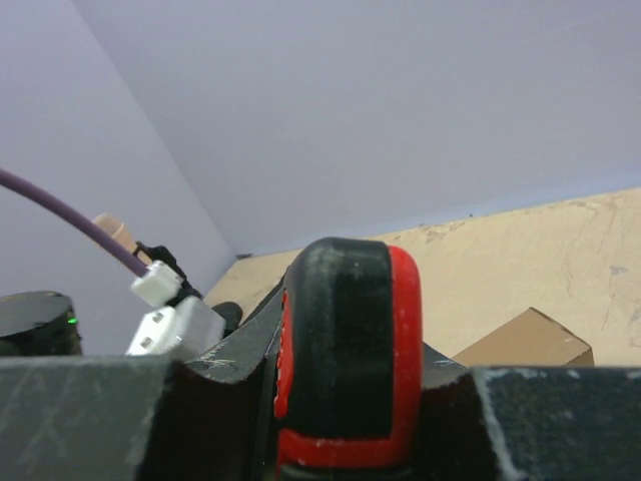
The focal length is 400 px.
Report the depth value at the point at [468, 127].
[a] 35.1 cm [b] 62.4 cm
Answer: [b]
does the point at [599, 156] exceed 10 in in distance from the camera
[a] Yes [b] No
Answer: [a]
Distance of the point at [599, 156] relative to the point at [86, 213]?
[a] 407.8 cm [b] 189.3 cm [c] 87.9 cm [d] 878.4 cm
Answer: [c]
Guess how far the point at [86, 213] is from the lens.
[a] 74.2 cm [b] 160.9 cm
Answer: [a]
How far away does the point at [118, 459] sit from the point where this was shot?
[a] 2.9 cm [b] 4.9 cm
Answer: [a]
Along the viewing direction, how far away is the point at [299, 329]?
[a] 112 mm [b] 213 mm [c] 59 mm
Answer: [c]
